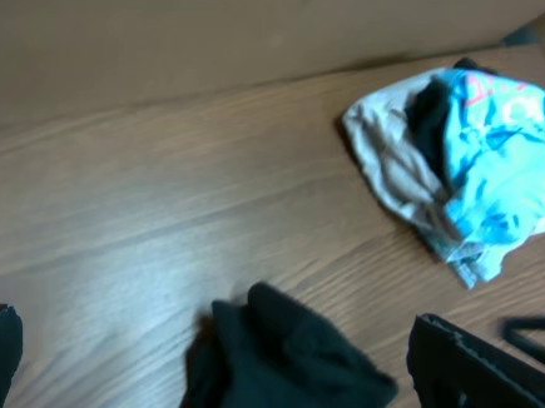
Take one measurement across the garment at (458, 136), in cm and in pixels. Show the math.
Real span ~ 24.6 cm
Edges: (416, 76), (528, 237)
Span in the image = sqrt((528 - 416)**2 + (237 - 76)**2) = 196 px
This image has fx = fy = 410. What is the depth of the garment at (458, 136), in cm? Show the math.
Depth = focal length * real span / span in the image = 410 * 24.6 / 196 = 51.5 cm
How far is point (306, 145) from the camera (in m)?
0.57
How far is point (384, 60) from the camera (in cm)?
65.8
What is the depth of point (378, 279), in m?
0.53
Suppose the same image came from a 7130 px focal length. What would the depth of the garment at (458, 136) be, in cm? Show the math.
Depth = focal length * real span / span in the image = 7130 * 24.6 / 196 = 894.9 cm
